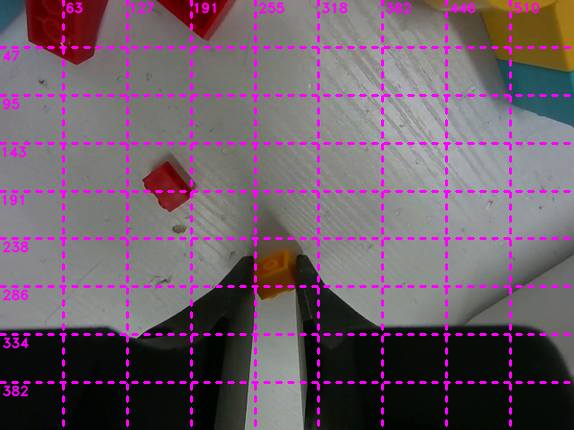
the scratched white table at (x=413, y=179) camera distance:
13.7 cm
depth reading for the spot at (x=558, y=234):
14.7 cm
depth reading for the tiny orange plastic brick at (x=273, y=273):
13.7 cm
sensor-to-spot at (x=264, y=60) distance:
12.0 cm
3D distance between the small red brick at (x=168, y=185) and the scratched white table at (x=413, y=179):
9.3 cm
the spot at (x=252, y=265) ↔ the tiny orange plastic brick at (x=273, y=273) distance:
0.9 cm
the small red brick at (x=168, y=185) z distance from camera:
13.1 cm
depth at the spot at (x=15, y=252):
14.9 cm
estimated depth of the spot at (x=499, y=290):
15.7 cm
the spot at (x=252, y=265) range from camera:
13.4 cm
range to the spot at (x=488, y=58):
12.0 cm
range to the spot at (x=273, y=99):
12.5 cm
